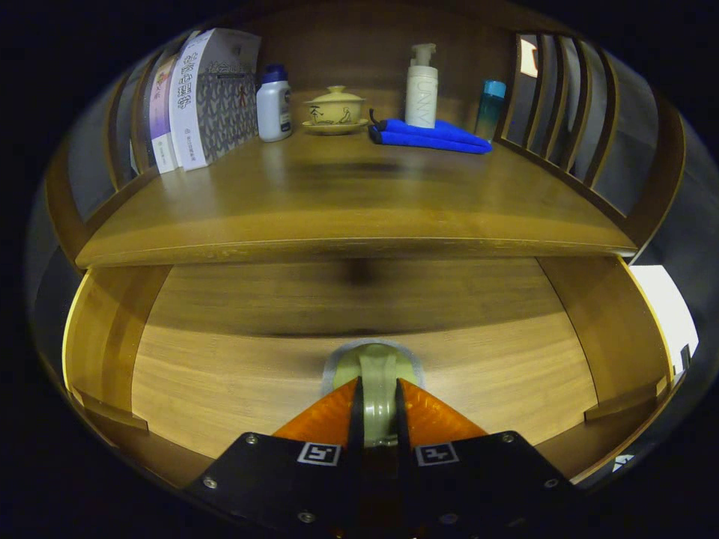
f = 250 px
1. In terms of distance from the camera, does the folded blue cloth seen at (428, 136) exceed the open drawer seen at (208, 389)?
yes
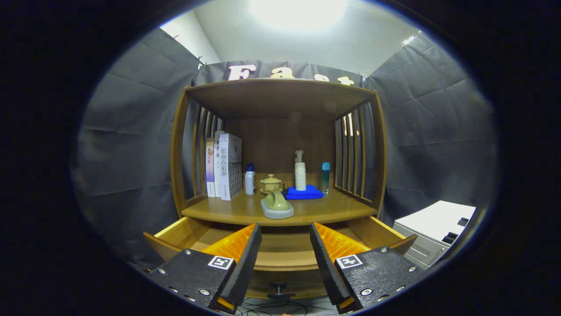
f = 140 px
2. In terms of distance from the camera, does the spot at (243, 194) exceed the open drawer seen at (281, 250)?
yes
